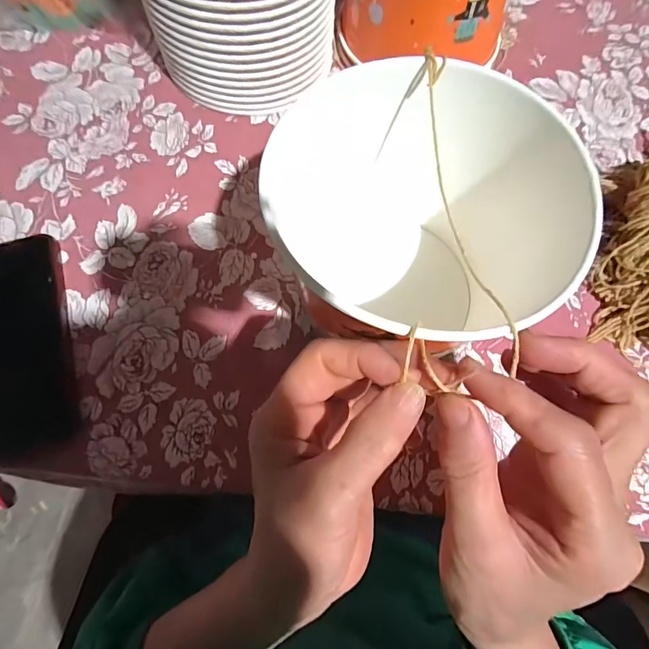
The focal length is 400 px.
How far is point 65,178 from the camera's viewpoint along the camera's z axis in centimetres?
34.7

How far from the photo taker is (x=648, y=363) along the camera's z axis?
12.16 inches

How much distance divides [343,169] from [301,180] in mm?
36

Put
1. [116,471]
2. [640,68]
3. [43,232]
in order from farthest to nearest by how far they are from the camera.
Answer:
[640,68], [43,232], [116,471]

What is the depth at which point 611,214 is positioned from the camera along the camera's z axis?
0.355 m

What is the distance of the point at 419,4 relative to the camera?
322 mm

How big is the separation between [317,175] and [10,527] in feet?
4.007

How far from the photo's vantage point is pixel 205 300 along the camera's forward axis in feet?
1.035

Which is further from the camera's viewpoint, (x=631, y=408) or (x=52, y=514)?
(x=52, y=514)

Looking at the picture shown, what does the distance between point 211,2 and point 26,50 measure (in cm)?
21.5

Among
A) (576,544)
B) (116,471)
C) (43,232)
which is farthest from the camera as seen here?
(43,232)

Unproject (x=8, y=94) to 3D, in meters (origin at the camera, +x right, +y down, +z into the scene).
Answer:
(-0.299, -0.218, 0.378)

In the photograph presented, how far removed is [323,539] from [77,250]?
0.298 m

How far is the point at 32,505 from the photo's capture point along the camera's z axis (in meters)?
0.994

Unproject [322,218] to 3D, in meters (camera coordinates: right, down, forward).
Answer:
(-0.001, -0.072, 0.272)

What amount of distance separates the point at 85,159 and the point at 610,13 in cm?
57.9

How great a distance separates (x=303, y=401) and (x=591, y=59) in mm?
493

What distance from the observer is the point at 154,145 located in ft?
1.185

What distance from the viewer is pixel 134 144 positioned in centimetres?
36.3

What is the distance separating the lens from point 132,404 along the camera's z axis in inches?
11.31

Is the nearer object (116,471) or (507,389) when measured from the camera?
(507,389)

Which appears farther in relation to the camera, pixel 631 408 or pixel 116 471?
pixel 116 471

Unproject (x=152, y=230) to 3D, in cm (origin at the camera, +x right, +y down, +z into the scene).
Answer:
(-14.3, -7.9, 33.3)
